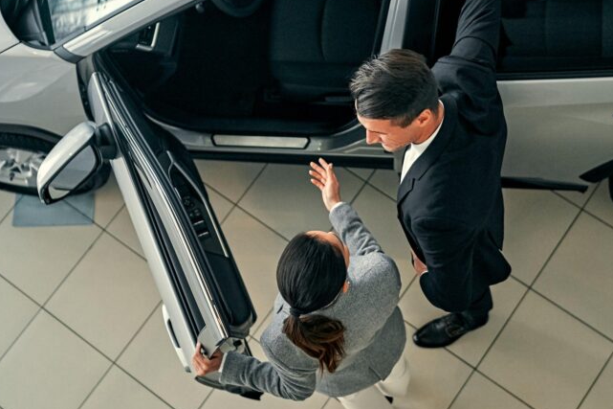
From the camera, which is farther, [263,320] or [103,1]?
[263,320]

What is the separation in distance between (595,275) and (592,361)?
348 millimetres

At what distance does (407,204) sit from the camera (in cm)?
254

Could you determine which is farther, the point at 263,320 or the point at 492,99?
the point at 263,320

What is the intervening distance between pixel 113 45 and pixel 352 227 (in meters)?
1.03

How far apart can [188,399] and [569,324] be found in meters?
1.57

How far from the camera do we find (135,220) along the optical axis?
3.06 m

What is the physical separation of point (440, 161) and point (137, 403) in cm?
196

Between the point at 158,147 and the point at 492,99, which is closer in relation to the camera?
the point at 492,99

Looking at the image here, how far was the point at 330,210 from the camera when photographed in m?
2.75

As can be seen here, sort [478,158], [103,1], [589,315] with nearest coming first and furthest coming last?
[478,158], [103,1], [589,315]

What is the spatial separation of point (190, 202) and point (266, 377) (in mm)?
737

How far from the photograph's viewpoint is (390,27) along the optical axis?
2747mm

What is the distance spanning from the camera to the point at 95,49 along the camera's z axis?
3.01 m

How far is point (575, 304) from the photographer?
364cm

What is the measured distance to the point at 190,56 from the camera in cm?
360

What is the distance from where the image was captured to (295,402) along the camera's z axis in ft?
12.3

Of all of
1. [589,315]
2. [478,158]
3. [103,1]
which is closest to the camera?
[478,158]

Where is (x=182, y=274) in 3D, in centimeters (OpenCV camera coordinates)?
(-39, 22, 292)

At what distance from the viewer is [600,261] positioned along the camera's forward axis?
3.67m

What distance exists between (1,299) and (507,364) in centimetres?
216

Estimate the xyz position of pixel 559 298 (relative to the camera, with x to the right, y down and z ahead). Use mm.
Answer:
(1035, 385, 3658)

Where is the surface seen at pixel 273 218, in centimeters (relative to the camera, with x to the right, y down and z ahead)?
(-14, 6, 396)
